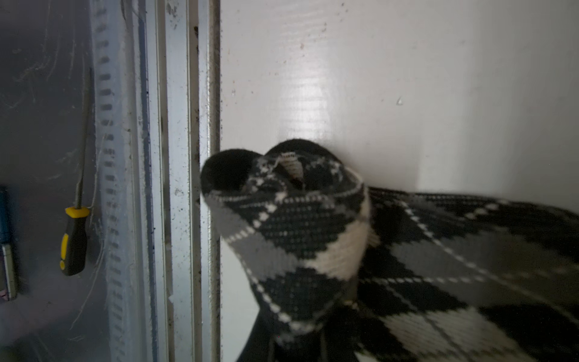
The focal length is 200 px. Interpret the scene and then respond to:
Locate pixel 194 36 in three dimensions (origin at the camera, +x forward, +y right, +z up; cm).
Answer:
(12.7, -6.4, 8.2)

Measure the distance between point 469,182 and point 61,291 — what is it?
1.260ft

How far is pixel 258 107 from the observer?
0.114 m

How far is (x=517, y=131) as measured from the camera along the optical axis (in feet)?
0.240

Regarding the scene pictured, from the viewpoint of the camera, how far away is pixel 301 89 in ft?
0.340

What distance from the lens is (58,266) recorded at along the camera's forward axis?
0.227 metres

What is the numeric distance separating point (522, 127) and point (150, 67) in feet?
0.672

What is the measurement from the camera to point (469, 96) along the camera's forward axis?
77 mm

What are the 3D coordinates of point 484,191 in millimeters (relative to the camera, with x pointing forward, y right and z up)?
(78, 72, -6)

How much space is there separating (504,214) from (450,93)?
4.6 centimetres

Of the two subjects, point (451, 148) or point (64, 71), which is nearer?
point (451, 148)

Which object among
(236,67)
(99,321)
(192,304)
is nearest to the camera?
(192,304)

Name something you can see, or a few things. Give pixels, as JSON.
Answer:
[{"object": "argyle sock", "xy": [298, 238]}]

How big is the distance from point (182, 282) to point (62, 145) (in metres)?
0.184

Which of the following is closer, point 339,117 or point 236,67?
point 339,117

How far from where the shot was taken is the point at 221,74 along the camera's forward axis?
123 mm

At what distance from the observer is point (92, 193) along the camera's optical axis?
0.184 meters

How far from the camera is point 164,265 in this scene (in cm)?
15.6
